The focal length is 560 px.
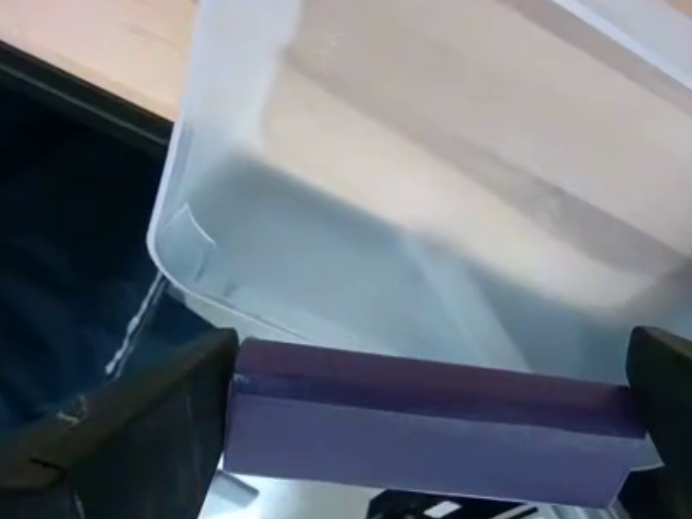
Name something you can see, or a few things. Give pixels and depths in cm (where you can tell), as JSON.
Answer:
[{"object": "purple block", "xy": [432, 420], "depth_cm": 9.6}, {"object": "clear bin", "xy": [535, 214]}]

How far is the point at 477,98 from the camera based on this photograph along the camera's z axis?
175 millimetres

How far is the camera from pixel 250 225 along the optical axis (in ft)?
0.634

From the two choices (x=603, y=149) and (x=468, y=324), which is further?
(x=468, y=324)

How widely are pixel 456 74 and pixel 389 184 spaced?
0.051 meters

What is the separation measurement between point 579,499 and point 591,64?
0.121 m

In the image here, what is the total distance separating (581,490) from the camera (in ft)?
0.331

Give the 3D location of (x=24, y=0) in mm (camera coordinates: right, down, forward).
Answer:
(-108, -87, 197)

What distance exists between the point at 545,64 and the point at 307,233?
0.320 ft

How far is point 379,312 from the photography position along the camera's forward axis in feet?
0.644

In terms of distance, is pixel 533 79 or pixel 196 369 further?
pixel 533 79

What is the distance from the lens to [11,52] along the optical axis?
214 mm

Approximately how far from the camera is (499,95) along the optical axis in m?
0.173

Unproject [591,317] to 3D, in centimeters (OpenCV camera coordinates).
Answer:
(10.5, 2.5, 22.8)

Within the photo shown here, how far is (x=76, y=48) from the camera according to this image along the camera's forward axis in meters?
0.205

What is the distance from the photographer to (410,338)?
0.195 meters

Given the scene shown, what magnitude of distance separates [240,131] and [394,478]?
5.50 inches

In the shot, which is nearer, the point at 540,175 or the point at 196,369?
the point at 196,369
